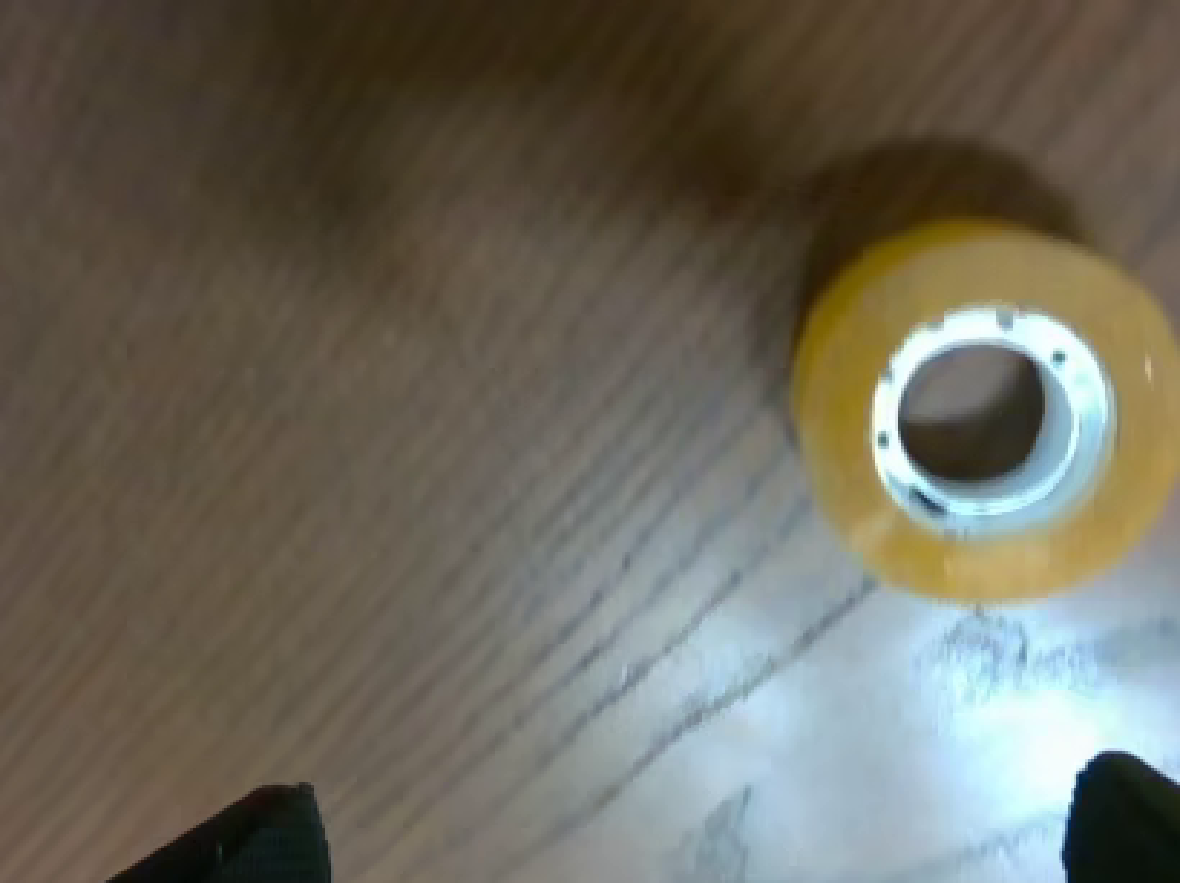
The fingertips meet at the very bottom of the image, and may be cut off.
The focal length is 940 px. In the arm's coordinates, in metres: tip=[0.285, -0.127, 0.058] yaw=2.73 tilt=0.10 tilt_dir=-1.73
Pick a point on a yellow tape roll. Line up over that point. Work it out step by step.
Yellow tape roll: pixel (962, 286)
Going straight down, the gripper lands at: (683, 579)
Offset right in the picture ≈ 0.037 m
Offset up in the picture ≈ 0.052 m
Picture right, in the arm's axes = (cos(yaw), sin(yaw)) = (cos(2.73), sin(2.73)) = (-0.916, 0.400)
Picture up, in the arm's axes = (-sin(yaw), cos(yaw)) = (-0.400, -0.916)
Move = offset right · picture right + offset up · picture up = 0.037 · (-0.916, 0.400) + 0.052 · (-0.400, -0.916) = (-0.055, -0.033) m
Goal = tip + move = (0.285, -0.127) + (-0.055, -0.033) = (0.230, -0.160) m
Distance to move = √((-0.055)² + (-0.033)²) = 0.064 m
Lined up before the move (within 0.02 m)? 0.064 ≥ 0.02, so no
